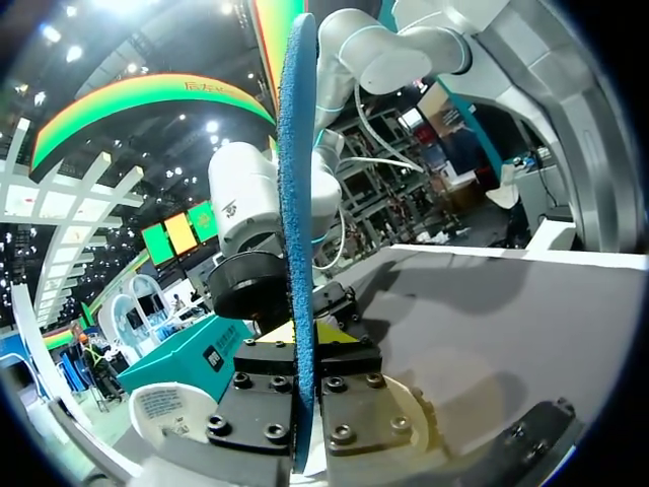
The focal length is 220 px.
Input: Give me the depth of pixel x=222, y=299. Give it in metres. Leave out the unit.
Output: 0.14
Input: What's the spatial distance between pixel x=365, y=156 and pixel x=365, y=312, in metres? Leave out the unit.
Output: 2.19
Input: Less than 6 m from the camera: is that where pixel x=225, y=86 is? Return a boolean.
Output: True
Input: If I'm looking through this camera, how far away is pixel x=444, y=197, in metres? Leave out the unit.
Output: 2.47
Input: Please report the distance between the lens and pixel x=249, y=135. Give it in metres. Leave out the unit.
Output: 5.62
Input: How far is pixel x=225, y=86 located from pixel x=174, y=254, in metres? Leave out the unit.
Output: 5.15
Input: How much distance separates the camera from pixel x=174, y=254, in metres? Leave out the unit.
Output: 5.82
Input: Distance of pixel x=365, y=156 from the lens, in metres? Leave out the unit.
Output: 2.27
